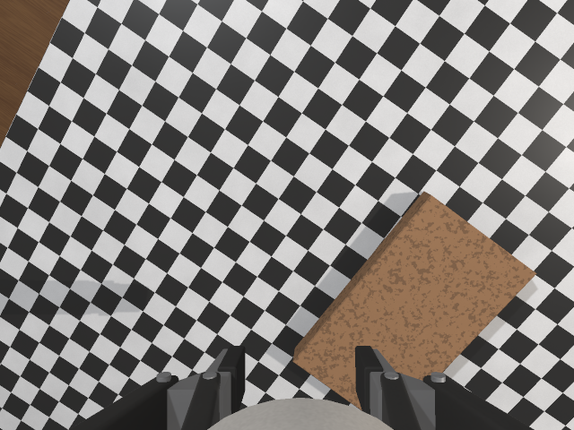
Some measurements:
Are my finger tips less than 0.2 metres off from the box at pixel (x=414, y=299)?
Yes

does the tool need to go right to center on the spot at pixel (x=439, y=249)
Yes

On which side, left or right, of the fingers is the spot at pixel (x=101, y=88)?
Pretty sure it's left.

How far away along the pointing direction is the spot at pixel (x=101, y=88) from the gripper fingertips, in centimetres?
10.8 centimetres from the fingertips.

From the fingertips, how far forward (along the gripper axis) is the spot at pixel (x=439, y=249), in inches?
Approx. 3.5 inches.

